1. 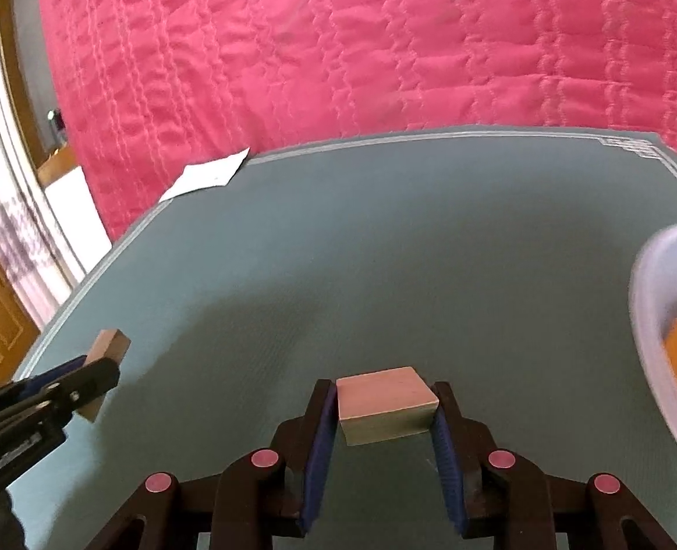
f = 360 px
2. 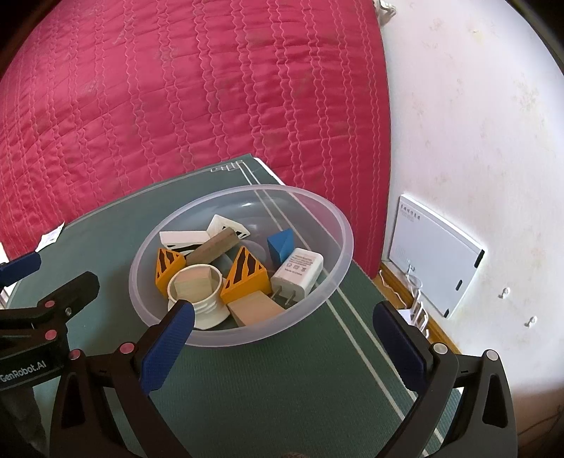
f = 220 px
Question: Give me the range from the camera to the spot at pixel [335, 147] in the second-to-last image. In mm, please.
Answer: 492 millimeters

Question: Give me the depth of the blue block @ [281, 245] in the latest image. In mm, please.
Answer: 193 millimeters

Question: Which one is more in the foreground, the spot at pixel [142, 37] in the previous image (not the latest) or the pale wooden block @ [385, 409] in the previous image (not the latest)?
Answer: the pale wooden block @ [385, 409] in the previous image (not the latest)

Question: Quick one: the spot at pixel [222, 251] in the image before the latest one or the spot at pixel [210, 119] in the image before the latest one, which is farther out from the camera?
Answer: the spot at pixel [210, 119] in the image before the latest one

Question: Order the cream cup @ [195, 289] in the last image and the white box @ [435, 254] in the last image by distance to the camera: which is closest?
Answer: the cream cup

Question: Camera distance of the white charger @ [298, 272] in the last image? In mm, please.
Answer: 174 millimeters

